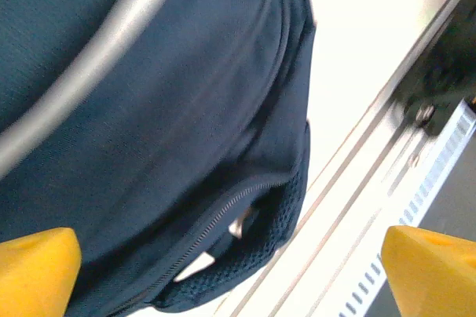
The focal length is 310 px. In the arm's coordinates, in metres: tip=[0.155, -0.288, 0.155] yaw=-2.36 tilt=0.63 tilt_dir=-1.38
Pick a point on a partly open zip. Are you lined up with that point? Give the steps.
Partly open zip: at (225, 211)
Where the gripper would land if lowered straight down: (175, 203)
Error right in the picture ≈ 0.027 m
Error up in the picture ≈ -0.006 m
Picture right, in the arm's axes = (cos(yaw), sin(yaw)) = (cos(-2.36), sin(-2.36)) = (-0.710, -0.704)
Picture up, in the arm's axes = (-sin(yaw), cos(yaw)) = (0.704, -0.710)
Move = error right × picture right + error up × picture up = 0.027 × (-0.710, -0.704) + (-0.006) × (0.704, -0.710) = (-0.023, -0.015) m
New position = tip + move = (0.155, -0.288) + (-0.023, -0.015) = (0.132, -0.303) m
Distance to move = √((-0.023)² + (-0.015)²) = 0.027 m
Lined up (within 0.02 m)? 0.027 ≥ 0.02, so no
